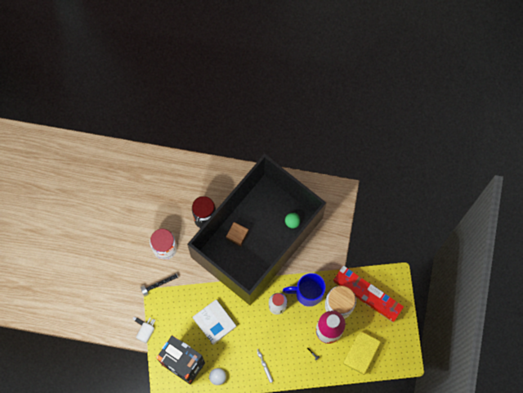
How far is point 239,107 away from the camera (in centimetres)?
387.1

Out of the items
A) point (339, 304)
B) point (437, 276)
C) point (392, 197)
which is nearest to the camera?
point (339, 304)

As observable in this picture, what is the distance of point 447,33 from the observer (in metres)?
3.94

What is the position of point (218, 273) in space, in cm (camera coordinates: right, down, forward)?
(-10.7, 19.0, 282.0)

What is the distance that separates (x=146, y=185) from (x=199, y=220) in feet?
0.71

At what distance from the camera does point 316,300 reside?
9.345 ft

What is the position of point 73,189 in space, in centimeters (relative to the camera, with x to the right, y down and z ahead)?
(-49.5, -1.8, 299.7)

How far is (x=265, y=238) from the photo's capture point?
2962 millimetres

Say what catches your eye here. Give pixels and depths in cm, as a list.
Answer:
- box [181, 359]: 270.9 cm
- jar [341, 300]: 282.7 cm

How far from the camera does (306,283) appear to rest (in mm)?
2932

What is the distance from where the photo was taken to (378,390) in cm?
363.6

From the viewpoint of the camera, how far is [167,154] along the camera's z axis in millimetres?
3022

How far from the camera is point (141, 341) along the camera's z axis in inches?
113.07

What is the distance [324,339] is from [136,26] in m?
1.57

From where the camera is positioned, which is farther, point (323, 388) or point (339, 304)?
point (323, 388)

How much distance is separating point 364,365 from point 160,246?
59.5 centimetres

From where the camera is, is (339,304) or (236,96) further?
(236,96)
